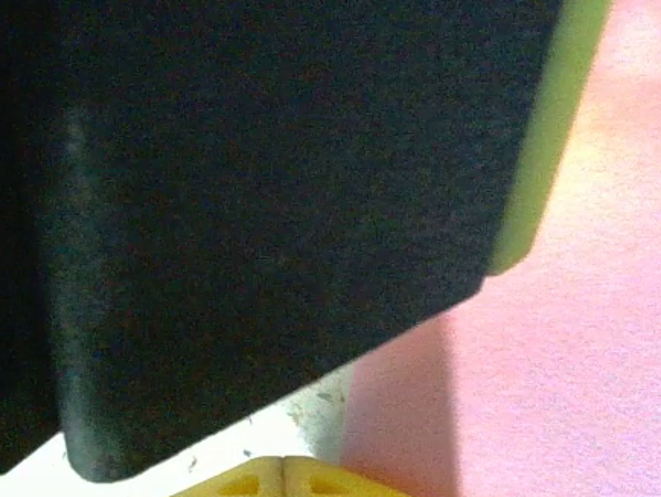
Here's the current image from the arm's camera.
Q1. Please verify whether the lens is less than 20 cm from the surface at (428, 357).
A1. yes

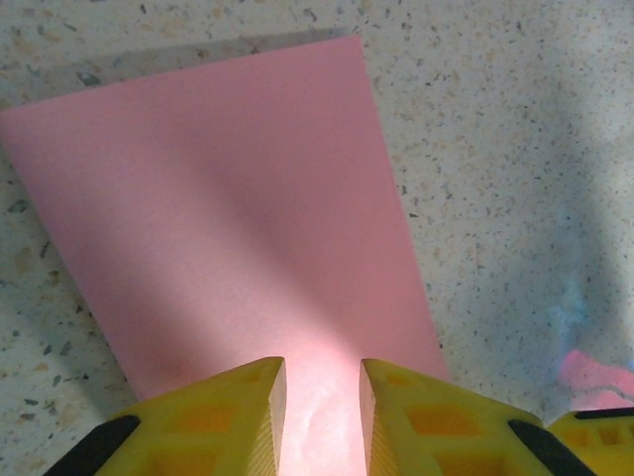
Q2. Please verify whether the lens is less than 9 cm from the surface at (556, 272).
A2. no

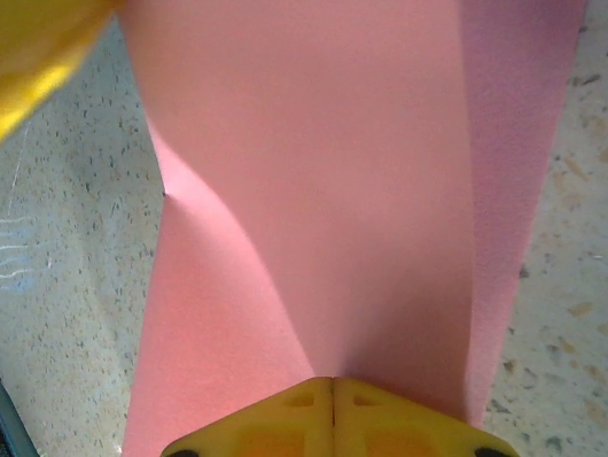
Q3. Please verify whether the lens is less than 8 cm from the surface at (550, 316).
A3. yes

